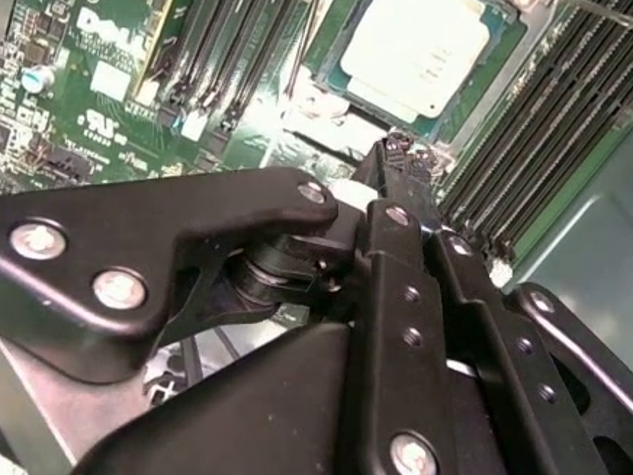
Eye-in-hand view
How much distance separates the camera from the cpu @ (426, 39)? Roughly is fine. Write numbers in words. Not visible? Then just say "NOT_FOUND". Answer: eight inches
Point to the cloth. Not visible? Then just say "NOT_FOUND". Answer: NOT_FOUND
